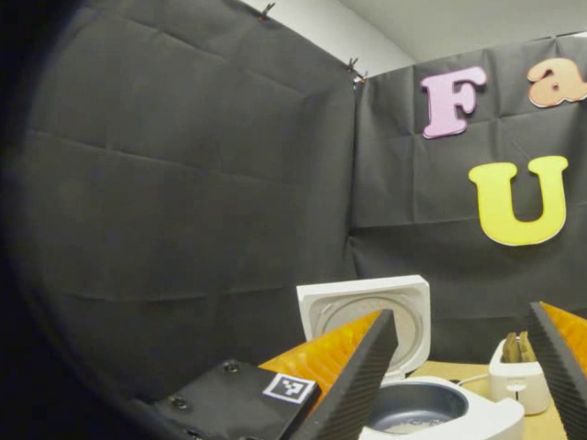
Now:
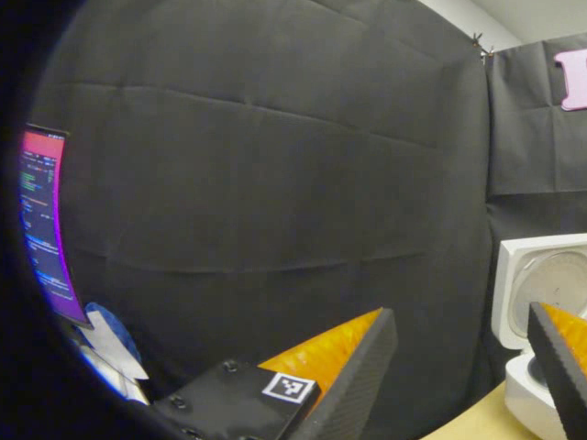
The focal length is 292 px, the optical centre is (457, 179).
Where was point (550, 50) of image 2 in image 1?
[419, 75]
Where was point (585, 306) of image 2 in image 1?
[414, 349]
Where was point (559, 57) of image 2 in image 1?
[425, 82]
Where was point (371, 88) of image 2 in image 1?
[223, 126]
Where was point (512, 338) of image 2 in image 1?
hidden
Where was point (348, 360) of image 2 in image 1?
on the gripper
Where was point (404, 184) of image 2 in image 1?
[256, 221]
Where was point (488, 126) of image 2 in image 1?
[352, 155]
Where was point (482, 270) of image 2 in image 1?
hidden
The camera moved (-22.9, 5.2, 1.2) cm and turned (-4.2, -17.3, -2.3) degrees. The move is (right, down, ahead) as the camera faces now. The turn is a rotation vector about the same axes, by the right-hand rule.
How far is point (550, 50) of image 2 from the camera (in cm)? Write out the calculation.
In image 1: (419, 75)
Lens distortion: too large to triangulate
Estimated depth ≈ 133.2 cm
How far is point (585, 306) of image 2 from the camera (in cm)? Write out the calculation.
In image 1: (414, 349)
Lens distortion: too large to triangulate
Estimated depth ≈ 55.6 cm
